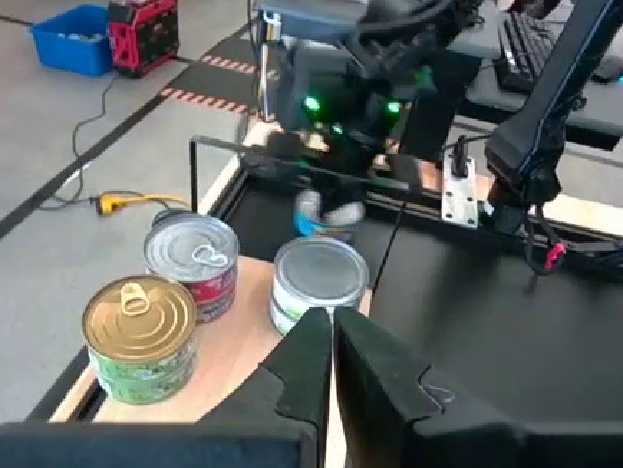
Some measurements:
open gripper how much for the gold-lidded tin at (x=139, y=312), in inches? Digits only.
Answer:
3.0
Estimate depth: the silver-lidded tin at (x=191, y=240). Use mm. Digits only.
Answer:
428
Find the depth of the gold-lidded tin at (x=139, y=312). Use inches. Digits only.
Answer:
14.1
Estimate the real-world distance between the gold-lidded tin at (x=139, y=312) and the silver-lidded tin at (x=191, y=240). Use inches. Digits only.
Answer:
3.6
